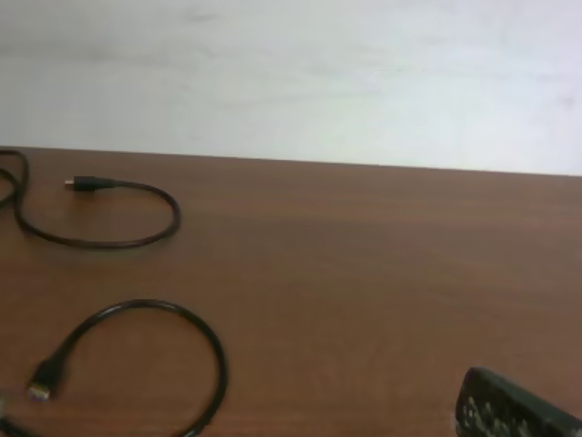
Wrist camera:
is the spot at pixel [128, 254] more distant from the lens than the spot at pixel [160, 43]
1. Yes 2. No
2. No
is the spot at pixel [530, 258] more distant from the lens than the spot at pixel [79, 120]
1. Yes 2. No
2. No
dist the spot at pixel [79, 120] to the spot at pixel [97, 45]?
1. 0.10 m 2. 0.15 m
1. 0.10 m
